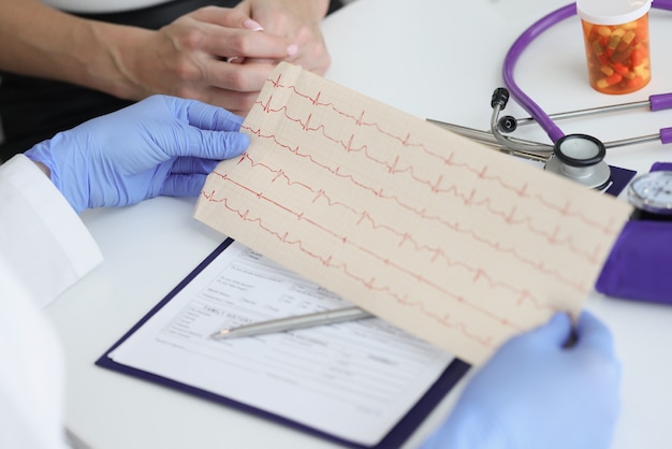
I need the actual distance from the silver pen seen at (294, 322) to the stethoscope chest piece seen at (580, 160), not the on-screen one. 22.3 cm
The stethoscope chest piece — depth? 79.3 cm
Does the blue nitrile glove seen at (140, 151) lie farther from the camera than the point at (458, 236)? yep
Estimate, in the real 3D scene, the distance from the ecg printout paper seen at (407, 215) to the blue nitrile glove seen at (140, 151). 21.9 cm
